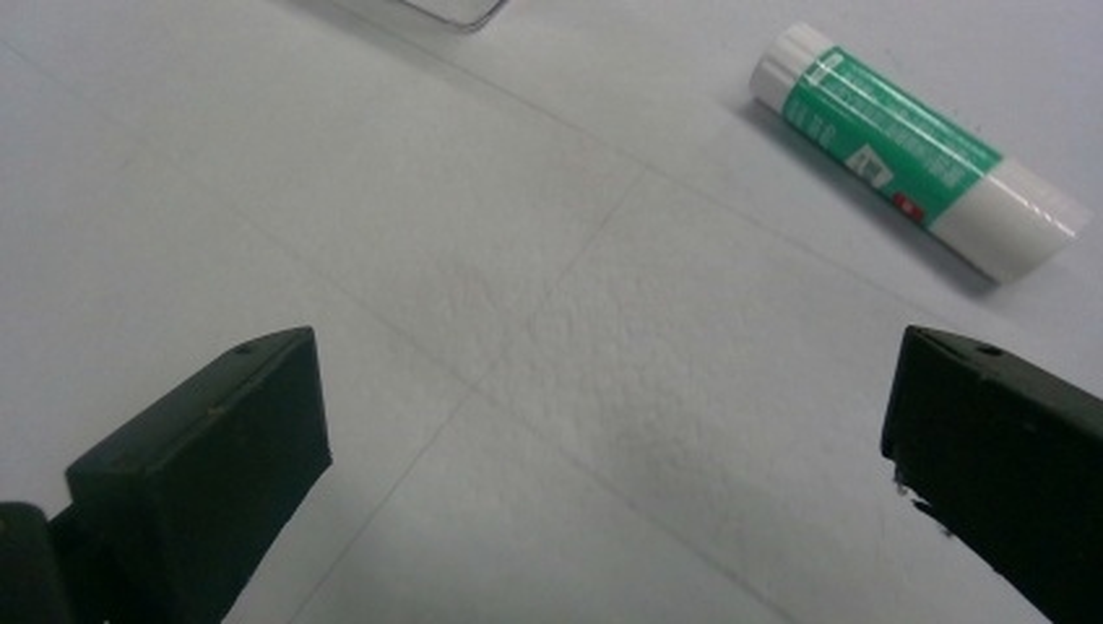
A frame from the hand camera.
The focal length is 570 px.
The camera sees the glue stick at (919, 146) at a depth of 6.2 in.
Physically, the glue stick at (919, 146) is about 3.8 in in length.
